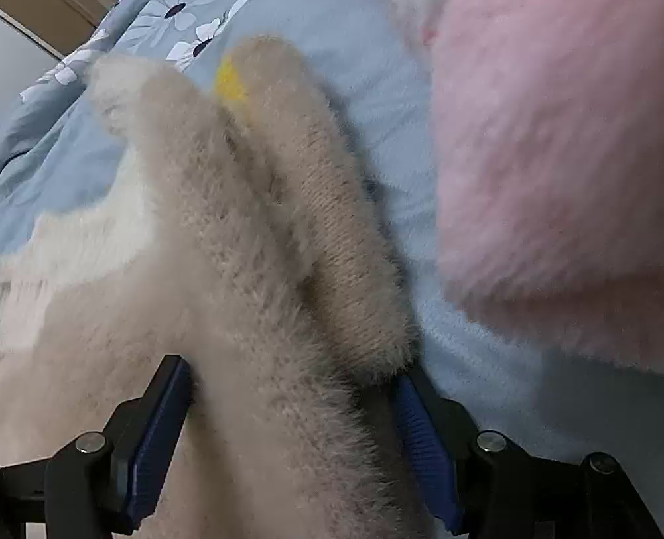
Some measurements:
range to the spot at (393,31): 0.15 metres
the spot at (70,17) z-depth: 1.87 metres
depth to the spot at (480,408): 0.09 metres
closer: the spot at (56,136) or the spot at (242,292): The spot at (242,292)
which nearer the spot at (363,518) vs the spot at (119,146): The spot at (363,518)
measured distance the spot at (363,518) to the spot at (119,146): 0.26 metres
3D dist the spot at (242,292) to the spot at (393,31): 0.13 metres
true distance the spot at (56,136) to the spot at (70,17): 2.28 metres
